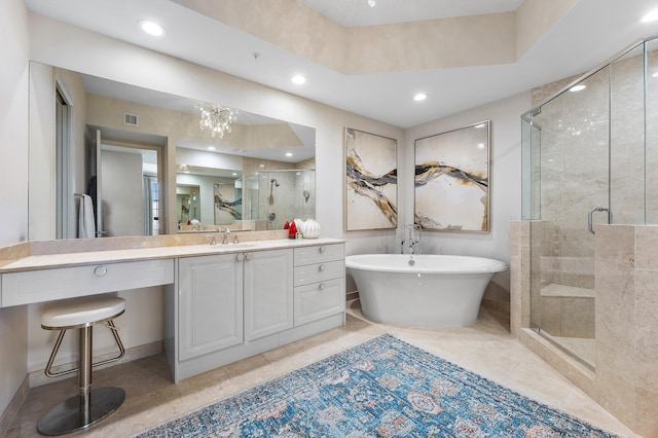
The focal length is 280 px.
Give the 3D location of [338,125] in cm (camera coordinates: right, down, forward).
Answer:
(12, -115, 341)

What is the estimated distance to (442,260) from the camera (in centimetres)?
343

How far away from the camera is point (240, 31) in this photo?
1.96 metres

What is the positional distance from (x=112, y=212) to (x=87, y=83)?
921 mm

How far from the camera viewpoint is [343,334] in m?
2.59

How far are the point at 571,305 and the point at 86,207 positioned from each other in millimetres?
3765

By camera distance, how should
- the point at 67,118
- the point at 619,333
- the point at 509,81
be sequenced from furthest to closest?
the point at 509,81, the point at 67,118, the point at 619,333

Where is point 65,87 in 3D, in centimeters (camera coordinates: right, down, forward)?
(-180, -90, 189)

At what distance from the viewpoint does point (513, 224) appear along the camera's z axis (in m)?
2.61

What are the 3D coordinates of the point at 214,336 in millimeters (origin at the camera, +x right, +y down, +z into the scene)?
(-823, 845, 1981)

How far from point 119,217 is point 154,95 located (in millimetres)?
1003

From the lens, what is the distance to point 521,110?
2.97 m

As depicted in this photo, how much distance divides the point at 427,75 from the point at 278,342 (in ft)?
9.10

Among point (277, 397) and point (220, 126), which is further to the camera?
point (220, 126)

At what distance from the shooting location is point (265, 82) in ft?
8.89

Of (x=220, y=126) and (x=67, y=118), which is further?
(x=220, y=126)

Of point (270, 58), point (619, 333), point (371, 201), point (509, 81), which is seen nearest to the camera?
point (619, 333)

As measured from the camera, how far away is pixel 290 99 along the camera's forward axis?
9.73ft

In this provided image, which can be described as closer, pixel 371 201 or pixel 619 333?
pixel 619 333

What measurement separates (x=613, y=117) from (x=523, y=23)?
41.8 inches

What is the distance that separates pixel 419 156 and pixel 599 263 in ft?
8.41

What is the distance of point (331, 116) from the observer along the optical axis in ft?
11.0

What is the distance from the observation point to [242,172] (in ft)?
8.81
